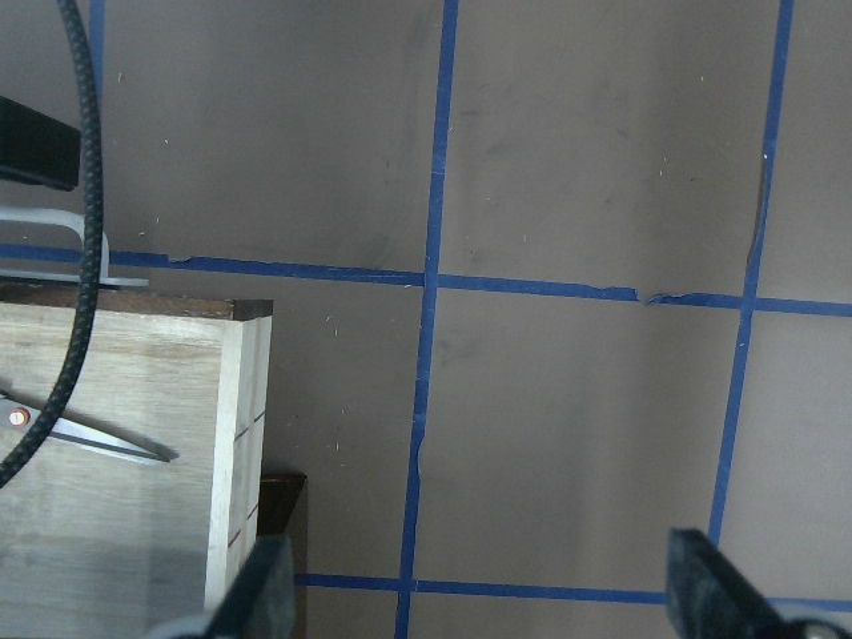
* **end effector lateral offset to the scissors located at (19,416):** 23.5 centimeters left
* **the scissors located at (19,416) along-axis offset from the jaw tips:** 17.4 centimeters
